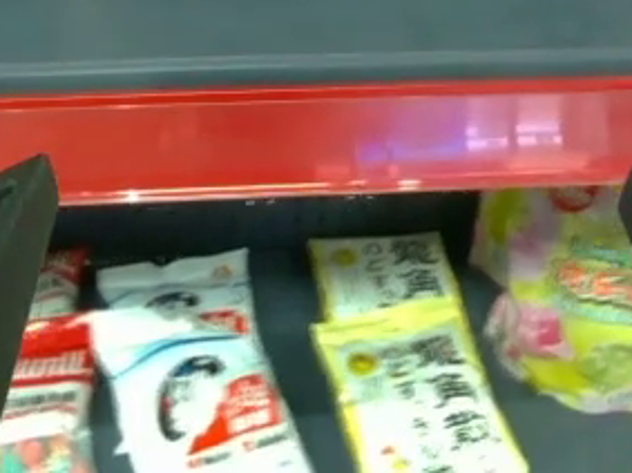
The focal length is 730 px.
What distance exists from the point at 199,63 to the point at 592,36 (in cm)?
13.1

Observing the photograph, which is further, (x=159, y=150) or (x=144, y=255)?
(x=144, y=255)

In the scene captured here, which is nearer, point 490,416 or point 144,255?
point 490,416

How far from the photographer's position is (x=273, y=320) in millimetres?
585

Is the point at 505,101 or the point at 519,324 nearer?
the point at 505,101

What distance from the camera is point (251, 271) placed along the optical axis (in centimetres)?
61.6

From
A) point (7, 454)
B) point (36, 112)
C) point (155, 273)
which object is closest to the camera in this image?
point (36, 112)

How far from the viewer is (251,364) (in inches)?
19.83

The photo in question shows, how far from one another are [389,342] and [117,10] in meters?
0.37

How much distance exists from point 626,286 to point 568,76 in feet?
0.93

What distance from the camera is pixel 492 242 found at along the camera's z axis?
59.6cm

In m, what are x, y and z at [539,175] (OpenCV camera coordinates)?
(0.074, -0.020, 0.249)

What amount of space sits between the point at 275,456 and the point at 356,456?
62 millimetres

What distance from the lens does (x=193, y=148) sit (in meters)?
0.23

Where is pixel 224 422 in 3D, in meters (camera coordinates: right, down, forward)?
(-0.061, 0.122, 0.482)

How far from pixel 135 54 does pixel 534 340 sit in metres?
0.39

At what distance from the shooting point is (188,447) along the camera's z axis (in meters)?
0.48

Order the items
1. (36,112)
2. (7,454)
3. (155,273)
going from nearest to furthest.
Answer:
(36,112) → (7,454) → (155,273)

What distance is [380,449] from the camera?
1.654 feet

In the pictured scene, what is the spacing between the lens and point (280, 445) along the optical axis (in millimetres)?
485

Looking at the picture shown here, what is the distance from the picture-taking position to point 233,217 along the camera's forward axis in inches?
24.10

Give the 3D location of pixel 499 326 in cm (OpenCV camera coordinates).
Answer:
(13.9, 6.9, 57.1)

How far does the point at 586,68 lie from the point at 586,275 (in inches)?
10.87
